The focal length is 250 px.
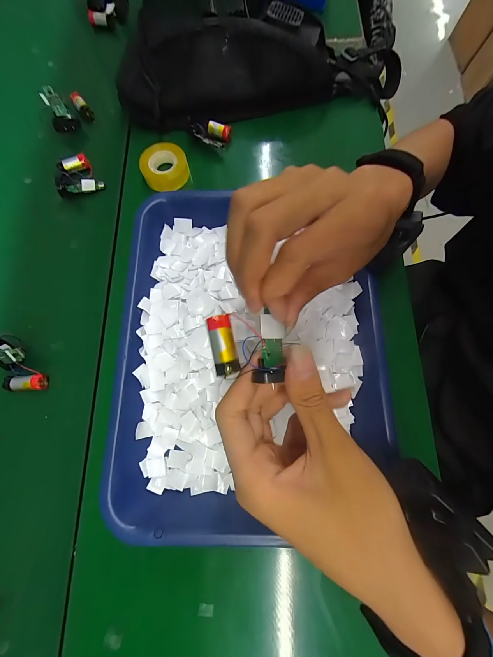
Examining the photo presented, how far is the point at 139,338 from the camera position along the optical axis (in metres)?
0.247

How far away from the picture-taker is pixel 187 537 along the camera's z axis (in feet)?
0.666

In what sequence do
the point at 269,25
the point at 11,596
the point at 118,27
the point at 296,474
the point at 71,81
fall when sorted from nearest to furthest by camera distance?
the point at 296,474, the point at 11,596, the point at 269,25, the point at 118,27, the point at 71,81

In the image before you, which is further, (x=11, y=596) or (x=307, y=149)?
(x=307, y=149)

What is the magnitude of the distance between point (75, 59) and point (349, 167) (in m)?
0.505

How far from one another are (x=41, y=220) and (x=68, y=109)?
0.151m

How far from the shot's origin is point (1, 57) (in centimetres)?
42.3

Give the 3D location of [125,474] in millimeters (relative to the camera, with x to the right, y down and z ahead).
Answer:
(-107, 129, 224)

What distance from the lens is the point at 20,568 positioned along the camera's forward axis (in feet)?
0.767

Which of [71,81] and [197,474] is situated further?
[71,81]

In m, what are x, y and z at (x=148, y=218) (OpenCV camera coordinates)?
(-0.108, -0.121, 0.277)

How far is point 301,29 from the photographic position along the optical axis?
301 mm

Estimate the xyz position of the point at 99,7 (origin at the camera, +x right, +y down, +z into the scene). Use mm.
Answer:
(-224, -489, 384)

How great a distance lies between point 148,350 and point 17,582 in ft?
0.787

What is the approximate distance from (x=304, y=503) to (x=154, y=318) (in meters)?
0.204

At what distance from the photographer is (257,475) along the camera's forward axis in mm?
125

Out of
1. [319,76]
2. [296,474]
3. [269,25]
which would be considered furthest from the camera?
[319,76]

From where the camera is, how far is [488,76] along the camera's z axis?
133.2cm

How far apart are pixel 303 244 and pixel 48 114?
41.9cm

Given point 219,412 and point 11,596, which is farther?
point 11,596

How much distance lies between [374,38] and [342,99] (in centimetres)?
61.2

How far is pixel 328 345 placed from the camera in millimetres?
255

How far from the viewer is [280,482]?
125mm
